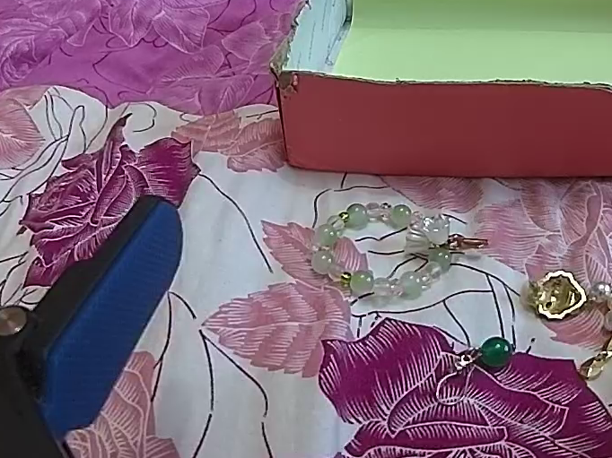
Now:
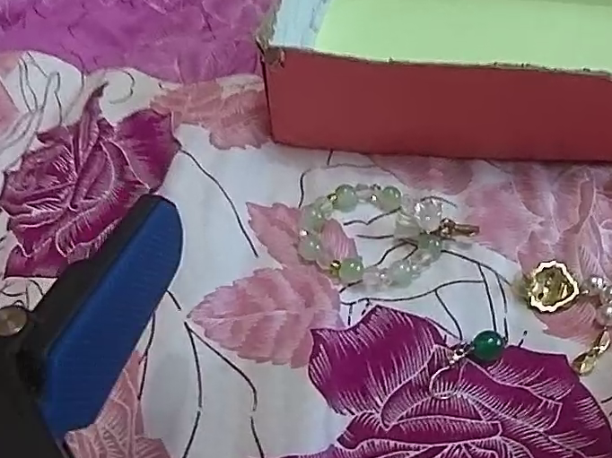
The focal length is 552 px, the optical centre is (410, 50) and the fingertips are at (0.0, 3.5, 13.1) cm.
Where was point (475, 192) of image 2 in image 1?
[484, 209]
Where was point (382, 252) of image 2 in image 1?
[393, 267]
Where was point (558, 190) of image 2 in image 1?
[565, 205]
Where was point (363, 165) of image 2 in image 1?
[376, 186]
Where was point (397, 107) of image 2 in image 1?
[406, 126]
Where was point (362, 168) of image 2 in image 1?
[375, 189]
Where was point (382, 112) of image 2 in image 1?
[391, 131]
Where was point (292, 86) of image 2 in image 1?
[305, 109]
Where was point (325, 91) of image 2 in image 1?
[336, 113]
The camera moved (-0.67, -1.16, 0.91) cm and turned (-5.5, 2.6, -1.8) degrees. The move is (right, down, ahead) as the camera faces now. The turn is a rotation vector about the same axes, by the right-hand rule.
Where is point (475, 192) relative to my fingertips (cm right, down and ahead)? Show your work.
Match in image 1: (484, 209)
Lens distortion: small
Corrected for the turn = (484, 209) rotated by (5.5, -2.6, 1.8) degrees = (453, 154)
Disparity in y = 154 - 192 = -38 px
Pixels from centre = 154 - 50 = 104 px
Depth = (focal length · move down - pixels from centre · move ahead) / disparity = (552 · (-1.16) - 104 · 0.91) / (-38) = (-640.32 - 94.64) / (-38) = -734.96 / (-38) = 19.3 cm
Right of the camera = (x - centre x) · depth / focal length = (475 - 410) · 19.3 / 552 = 2.3 cm
Down from the camera = (y - centre y) · depth / focal length = (192 - 50) · 19.3 / 552 = 5.0 cm
From the fingertips = (right, down, depth) - fingertips = (2.3, 5.0, 19.3) - (0.0, 3.5, 13.1) = (2.3, 1.5, 6.2) cm
Would the fingertips close on that exact spot? no
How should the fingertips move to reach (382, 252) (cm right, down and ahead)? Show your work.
Match in image 1: (393, 267)
Lens distortion: small
Corrected for the turn = (393, 267) rotated by (5.5, -2.6, 1.8) degrees = (363, 207)
Disparity in y = 207 - 252 = -45 px
Pixels from centre = 207 - 50 = 157 px
Depth = (focal length · move down - pixels from centre · move ahead) / disparity = (552 · (-1.16) - 157 · 0.91) / (-45) = (-640.32 - 142.87) / (-45) = -783.19 / (-45) = 17.4 cm
Right of the camera ≈ -0.9 cm
Down from the camera ≈ 6.7 cm
From the fingertips = (right, down, depth) - fingertips = (-0.9, 6.7, 17.4) - (0.0, 3.5, 13.1) = (-0.9, 3.2, 4.3) cm
Would the fingertips close on that exact spot? no
